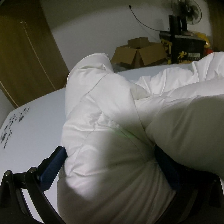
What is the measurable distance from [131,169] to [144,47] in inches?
41.11

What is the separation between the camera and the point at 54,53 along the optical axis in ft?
3.72

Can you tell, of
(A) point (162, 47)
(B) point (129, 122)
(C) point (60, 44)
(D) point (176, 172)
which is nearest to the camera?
(D) point (176, 172)

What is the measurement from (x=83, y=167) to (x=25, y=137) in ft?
0.89

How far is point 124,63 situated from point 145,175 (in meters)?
1.19

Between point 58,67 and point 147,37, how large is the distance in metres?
1.22

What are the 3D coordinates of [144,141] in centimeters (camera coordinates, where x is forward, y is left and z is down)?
(11.0, -3.6, 3.2)

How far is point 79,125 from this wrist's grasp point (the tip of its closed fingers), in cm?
4.5

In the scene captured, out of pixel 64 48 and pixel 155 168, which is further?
pixel 64 48

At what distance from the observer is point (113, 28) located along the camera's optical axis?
109.2 centimetres

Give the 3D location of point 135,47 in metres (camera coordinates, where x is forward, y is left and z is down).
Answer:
(1.032, -0.267, -0.745)

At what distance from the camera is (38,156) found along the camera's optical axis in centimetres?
17.4

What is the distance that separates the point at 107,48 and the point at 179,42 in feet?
3.15

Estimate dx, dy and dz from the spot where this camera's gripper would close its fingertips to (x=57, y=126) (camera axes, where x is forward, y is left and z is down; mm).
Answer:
(91, 126, -7)

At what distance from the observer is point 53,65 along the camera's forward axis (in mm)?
1101

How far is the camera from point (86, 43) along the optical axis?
124.3 cm

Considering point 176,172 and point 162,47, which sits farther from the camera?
point 162,47

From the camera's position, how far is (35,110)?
0.31 meters

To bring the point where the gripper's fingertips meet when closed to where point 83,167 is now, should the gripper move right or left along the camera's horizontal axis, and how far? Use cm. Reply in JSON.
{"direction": "left", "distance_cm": 2.6}

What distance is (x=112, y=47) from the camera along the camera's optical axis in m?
1.29

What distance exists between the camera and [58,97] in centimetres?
31.5

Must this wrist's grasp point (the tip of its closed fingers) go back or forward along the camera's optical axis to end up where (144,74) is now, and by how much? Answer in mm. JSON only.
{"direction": "forward", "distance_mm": 155}

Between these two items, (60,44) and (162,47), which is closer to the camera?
(162,47)

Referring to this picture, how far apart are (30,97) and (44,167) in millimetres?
921

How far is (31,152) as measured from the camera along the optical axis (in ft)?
0.60

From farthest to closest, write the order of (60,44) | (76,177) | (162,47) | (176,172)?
(60,44) > (162,47) > (76,177) > (176,172)

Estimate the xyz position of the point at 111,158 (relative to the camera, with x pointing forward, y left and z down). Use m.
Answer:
(0.093, 0.001, 0.043)
